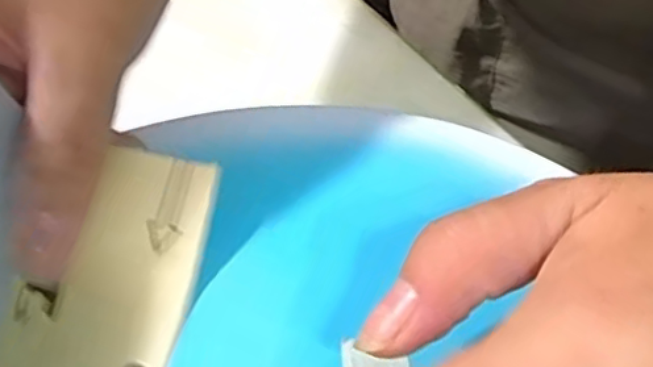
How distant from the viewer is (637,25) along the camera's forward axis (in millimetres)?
343

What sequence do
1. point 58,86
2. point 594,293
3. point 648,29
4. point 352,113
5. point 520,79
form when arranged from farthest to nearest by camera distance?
1. point 520,79
2. point 648,29
3. point 352,113
4. point 58,86
5. point 594,293

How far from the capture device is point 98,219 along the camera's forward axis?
0.611 feet

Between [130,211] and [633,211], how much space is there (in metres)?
0.119

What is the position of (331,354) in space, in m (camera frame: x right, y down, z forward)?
(0.001, 0.038, 0.173)

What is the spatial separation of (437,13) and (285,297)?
0.294 metres

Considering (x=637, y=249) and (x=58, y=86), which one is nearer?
(x=637, y=249)

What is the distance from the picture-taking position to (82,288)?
0.601 feet

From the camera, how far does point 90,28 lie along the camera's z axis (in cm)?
17.4

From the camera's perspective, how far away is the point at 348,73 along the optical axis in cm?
29.7

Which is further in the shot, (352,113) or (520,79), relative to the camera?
(520,79)

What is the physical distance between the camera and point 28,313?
0.590 ft

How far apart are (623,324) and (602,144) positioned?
32.0cm

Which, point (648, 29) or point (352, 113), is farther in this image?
point (648, 29)

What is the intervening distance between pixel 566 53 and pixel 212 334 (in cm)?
29.3

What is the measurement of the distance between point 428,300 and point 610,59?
0.278m

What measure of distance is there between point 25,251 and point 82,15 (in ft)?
0.186

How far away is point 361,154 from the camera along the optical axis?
0.220m

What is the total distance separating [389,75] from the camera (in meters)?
0.293

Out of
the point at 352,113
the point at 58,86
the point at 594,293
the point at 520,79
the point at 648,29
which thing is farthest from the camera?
the point at 520,79

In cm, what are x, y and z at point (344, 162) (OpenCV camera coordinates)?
(0.5, -0.7, 21.6)

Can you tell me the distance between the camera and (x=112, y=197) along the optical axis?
188 millimetres

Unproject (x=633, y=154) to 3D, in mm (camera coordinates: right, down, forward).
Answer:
(176, -17, 411)
